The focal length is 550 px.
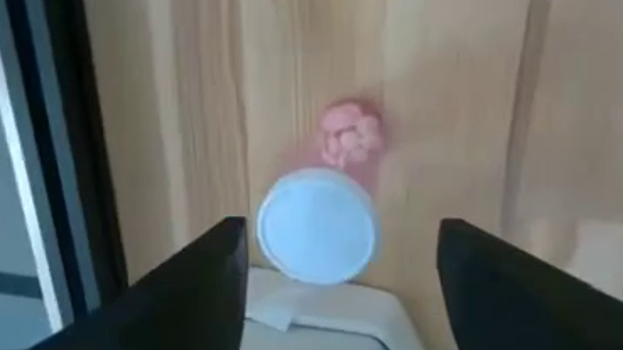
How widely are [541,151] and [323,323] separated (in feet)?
0.270

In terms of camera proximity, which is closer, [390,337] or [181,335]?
[181,335]

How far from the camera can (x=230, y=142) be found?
17.5 centimetres

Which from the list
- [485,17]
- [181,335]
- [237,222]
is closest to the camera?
[181,335]

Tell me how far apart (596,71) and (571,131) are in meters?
0.018

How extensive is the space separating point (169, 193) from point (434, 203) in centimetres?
8.9

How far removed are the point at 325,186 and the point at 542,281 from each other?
43 mm

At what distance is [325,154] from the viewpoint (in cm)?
17.1

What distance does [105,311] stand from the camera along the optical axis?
68 millimetres

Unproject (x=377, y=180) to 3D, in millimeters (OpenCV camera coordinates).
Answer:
(20, 1, 172)

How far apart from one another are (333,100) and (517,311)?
3.83 inches

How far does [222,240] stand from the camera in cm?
9.2

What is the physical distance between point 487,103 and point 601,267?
66 millimetres

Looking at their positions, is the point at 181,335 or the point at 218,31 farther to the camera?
the point at 218,31

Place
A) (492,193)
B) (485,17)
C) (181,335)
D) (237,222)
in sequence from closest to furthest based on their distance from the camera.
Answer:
(181,335), (237,222), (485,17), (492,193)

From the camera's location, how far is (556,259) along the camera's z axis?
174 mm

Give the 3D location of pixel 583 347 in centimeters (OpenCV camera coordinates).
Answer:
(3.0, 1.9, 6.3)

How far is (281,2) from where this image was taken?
15.1 cm

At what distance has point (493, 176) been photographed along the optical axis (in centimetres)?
16.5

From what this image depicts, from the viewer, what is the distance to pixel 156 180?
18.6 centimetres

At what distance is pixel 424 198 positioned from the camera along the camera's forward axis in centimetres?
17.2

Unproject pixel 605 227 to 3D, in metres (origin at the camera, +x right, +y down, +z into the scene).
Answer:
(0.088, 0.015, 0.166)
